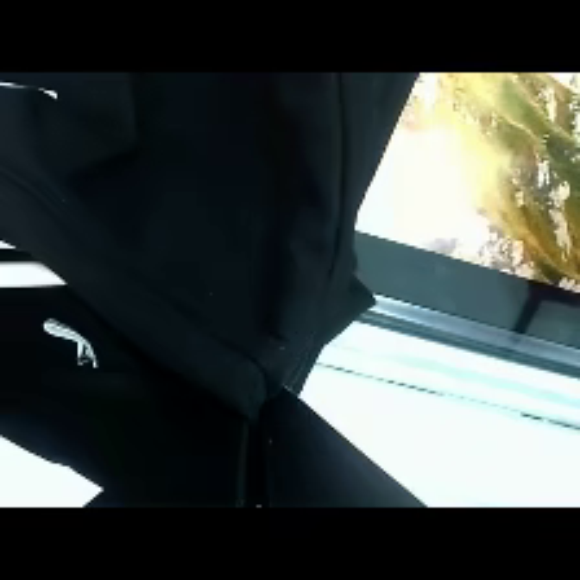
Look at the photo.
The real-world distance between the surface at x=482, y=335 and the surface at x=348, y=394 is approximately 4.2 inches.
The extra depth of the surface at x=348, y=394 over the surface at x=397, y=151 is 3.0 inches.
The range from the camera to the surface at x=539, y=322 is 16.8 inches.
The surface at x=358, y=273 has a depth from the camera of 16.2 inches.
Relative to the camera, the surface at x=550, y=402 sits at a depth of 17.8 inches.
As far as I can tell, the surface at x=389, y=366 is 17.4 inches from the camera.
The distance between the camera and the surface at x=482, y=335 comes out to 17.0 inches.
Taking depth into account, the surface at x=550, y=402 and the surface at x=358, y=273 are 7.2 inches apart.
